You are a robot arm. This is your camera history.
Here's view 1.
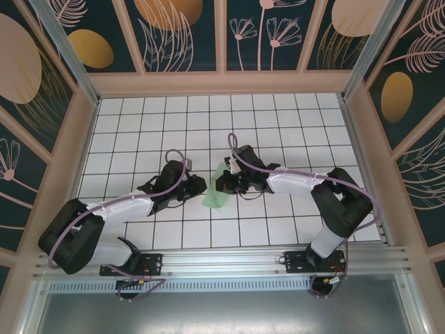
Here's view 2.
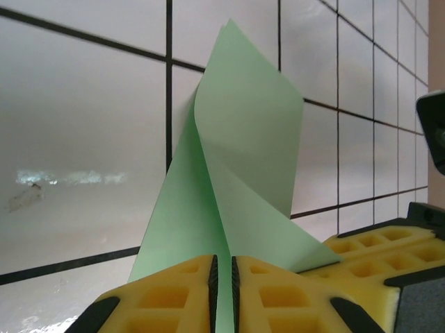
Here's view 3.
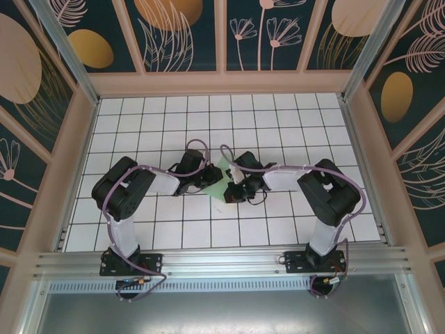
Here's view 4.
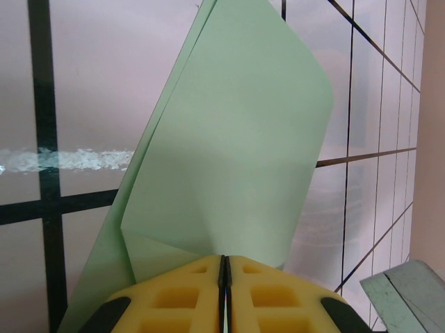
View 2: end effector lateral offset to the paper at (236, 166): Right: 8 millimeters.
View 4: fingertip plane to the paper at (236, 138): 29 millimeters.
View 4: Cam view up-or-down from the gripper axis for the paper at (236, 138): Up.
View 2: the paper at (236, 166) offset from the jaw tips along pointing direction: 97 millimeters.
